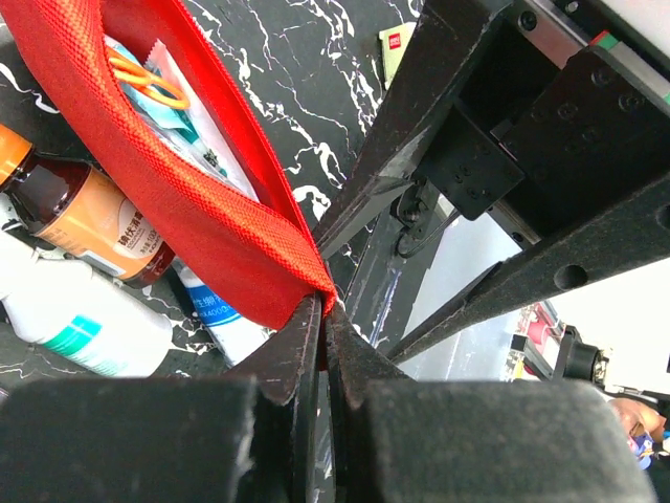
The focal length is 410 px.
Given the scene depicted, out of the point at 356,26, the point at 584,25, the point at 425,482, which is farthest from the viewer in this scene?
the point at 356,26

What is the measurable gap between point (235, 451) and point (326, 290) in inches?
3.97

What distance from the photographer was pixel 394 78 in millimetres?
138

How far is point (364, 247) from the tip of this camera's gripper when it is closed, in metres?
0.28

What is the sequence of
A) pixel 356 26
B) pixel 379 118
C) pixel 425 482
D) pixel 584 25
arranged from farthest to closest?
pixel 356 26, pixel 379 118, pixel 584 25, pixel 425 482

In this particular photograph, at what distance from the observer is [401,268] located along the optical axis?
0.47m

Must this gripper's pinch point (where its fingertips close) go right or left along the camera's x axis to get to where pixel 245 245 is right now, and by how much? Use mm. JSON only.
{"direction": "left", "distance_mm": 24}

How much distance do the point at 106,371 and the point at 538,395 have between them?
23.3 cm

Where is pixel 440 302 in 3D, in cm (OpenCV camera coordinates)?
(15.1, 6.4, 55.2)

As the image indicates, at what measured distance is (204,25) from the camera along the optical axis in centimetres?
27.1

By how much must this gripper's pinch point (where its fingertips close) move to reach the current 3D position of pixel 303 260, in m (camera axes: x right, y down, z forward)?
(-0.006, -0.017, -0.020)

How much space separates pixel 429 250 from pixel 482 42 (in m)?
0.41

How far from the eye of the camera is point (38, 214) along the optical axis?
0.622 ft

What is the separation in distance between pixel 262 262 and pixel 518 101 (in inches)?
4.04

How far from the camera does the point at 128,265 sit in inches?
8.49

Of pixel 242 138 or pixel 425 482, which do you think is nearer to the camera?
pixel 425 482

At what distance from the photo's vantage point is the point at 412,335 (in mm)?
163

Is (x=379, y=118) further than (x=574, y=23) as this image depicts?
Yes

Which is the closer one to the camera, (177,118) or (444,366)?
(177,118)

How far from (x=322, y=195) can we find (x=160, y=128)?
219mm

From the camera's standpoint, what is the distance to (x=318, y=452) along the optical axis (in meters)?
0.41

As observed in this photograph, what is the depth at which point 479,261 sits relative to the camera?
633 millimetres

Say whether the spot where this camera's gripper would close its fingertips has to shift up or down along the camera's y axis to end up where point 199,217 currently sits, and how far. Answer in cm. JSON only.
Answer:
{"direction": "up", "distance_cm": 3.1}

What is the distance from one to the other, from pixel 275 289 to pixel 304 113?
238 millimetres

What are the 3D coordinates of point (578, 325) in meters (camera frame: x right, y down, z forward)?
(0.623, 0.176, 1.009)

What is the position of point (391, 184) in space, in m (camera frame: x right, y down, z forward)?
(0.026, -0.028, 0.168)

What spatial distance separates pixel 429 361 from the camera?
552 mm
